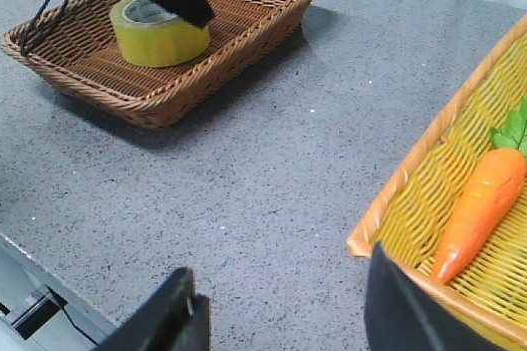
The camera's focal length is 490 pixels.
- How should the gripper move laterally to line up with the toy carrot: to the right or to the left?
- right
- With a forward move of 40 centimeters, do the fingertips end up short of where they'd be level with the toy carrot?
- no
